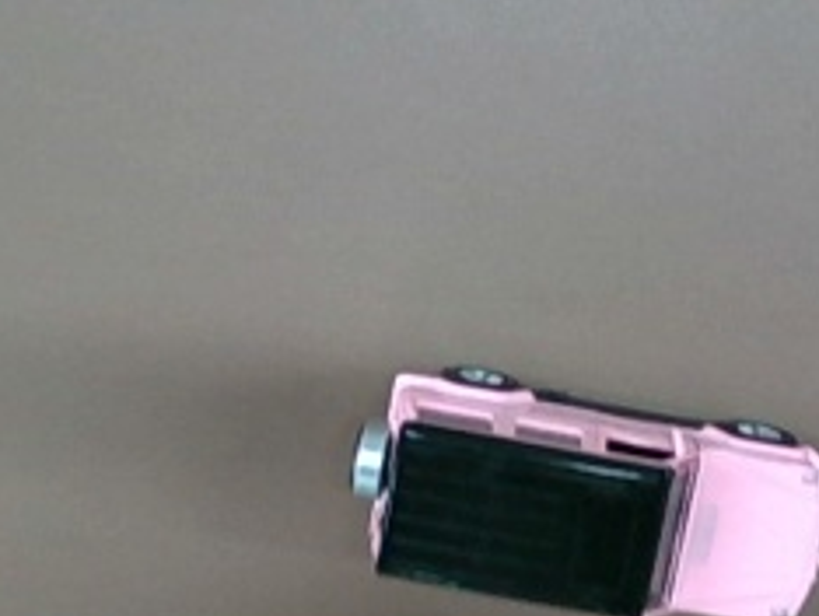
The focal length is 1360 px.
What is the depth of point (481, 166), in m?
0.38
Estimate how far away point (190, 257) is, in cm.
38.3
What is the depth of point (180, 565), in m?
0.40
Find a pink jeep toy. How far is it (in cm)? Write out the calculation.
Pixel: (512, 491)
Edge pixels: (570, 607), (609, 408)
Size in the image = √((609 - 570)² + (607 - 408)²) = 203 px
Physical size ≈ 5.6 cm
Depth = focal length × physical size / size in the image = 1360 × 5.6 / 203 = 37.5 cm
